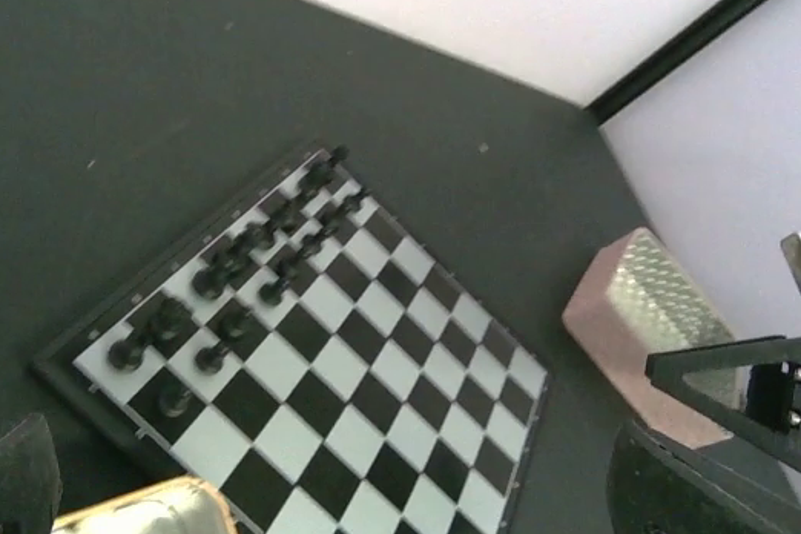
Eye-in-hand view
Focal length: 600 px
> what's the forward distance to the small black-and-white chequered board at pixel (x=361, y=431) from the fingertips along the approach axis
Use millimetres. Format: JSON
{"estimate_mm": 209}
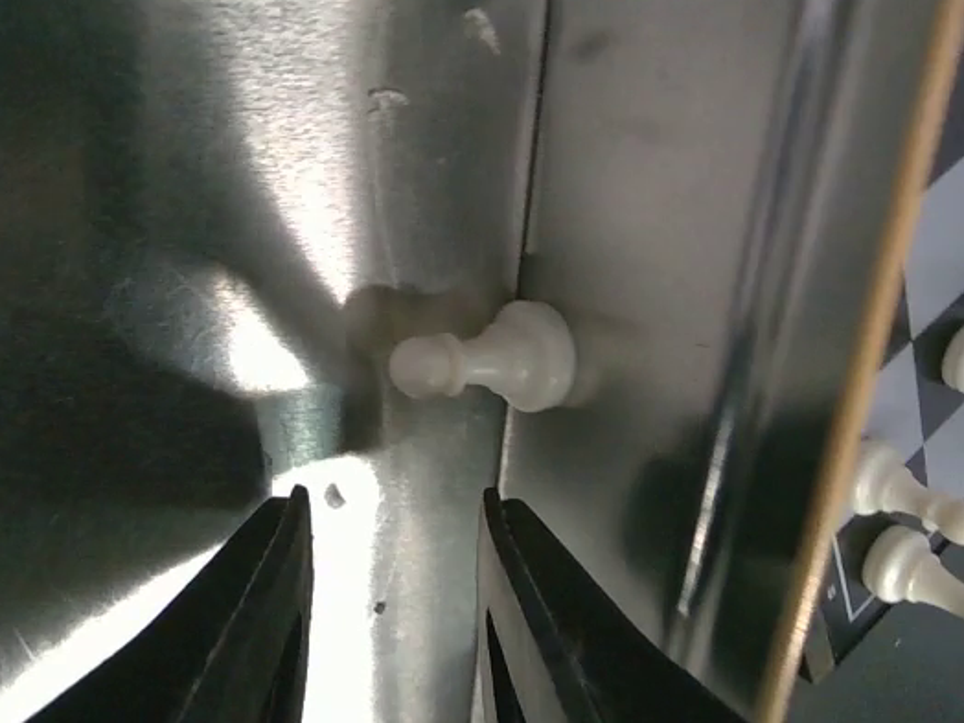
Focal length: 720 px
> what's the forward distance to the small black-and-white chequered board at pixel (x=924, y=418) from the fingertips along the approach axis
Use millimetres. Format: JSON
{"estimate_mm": 62}
